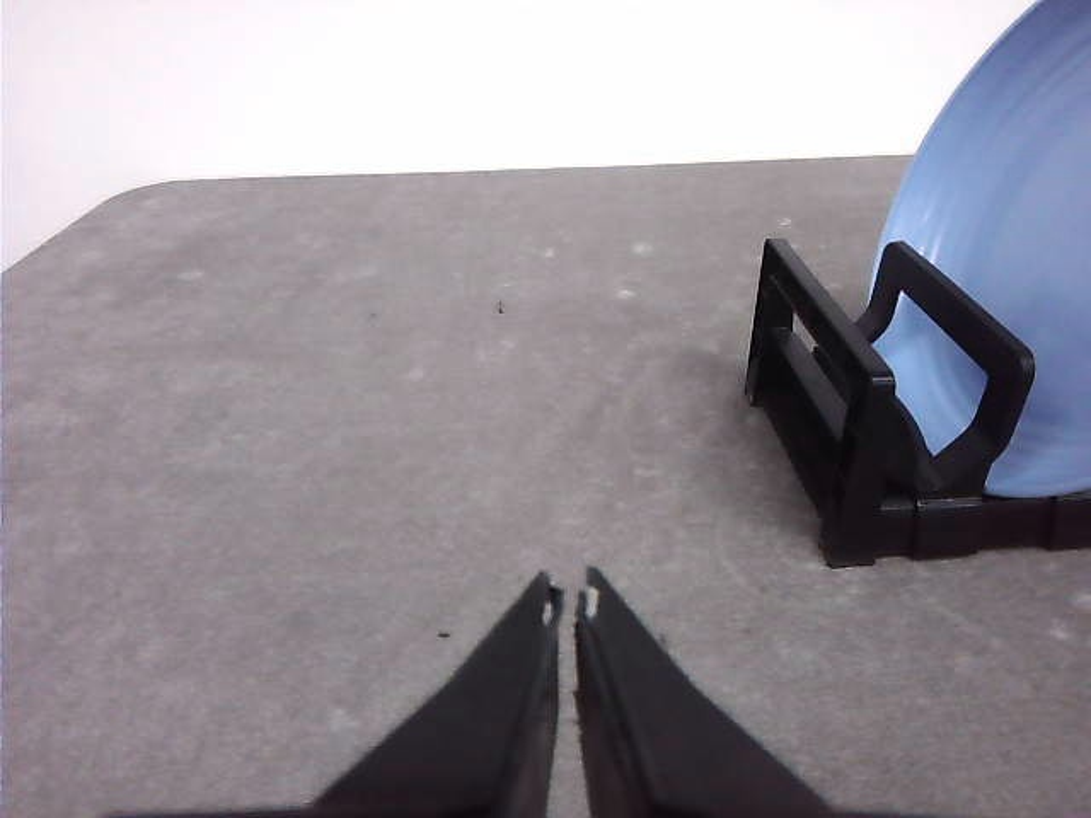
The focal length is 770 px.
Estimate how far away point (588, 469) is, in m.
0.331
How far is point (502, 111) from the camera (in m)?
0.671
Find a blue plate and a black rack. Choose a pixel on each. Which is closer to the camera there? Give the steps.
Blue plate: at (994, 196), depth ≈ 34.2 cm
Black rack: at (892, 498), depth ≈ 27.8 cm
Comparison: 27.8 < 34.2
Closer to the camera: black rack
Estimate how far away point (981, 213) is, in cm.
34.6
